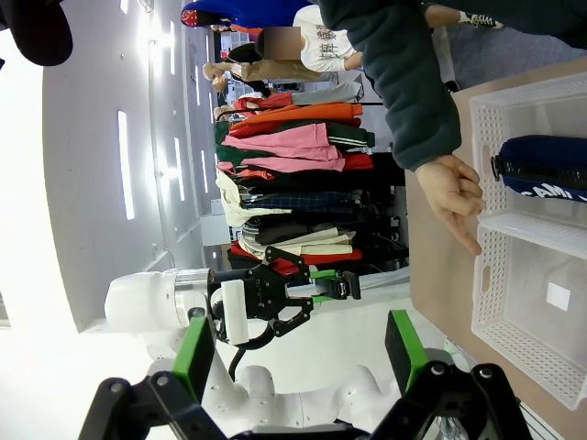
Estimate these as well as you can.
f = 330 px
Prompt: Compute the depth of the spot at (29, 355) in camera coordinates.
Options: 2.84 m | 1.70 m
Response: 1.70 m

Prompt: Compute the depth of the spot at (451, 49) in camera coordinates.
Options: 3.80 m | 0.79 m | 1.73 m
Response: 1.73 m

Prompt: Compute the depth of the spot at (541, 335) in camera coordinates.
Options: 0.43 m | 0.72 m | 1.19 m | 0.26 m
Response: 0.43 m

